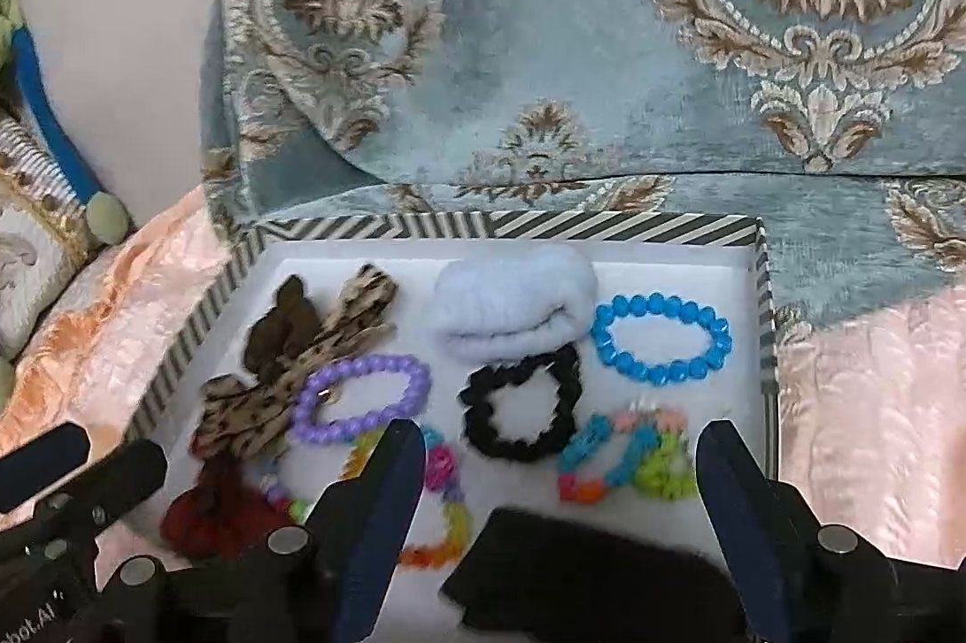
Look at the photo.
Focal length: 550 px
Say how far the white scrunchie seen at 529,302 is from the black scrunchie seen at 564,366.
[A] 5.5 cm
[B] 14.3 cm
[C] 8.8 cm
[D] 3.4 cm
[D]
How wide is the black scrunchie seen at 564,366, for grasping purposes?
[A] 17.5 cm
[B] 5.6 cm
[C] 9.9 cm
[B]
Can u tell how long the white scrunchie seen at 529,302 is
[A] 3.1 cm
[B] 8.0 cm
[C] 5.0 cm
[B]
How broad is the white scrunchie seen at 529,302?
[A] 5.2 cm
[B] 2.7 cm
[A]
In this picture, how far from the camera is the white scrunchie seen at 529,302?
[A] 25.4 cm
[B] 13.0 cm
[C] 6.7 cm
[A]
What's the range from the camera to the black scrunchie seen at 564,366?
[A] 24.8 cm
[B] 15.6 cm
[A]
